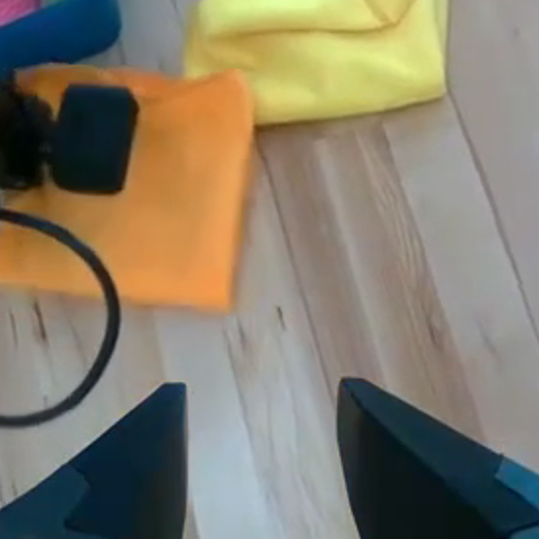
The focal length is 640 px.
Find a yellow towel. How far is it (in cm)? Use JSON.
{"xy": [322, 16], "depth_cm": 39.0}
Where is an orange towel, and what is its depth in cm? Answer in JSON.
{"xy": [161, 230], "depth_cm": 40.8}
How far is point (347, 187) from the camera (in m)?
0.402
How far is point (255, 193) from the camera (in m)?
0.417
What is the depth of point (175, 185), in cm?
40.8
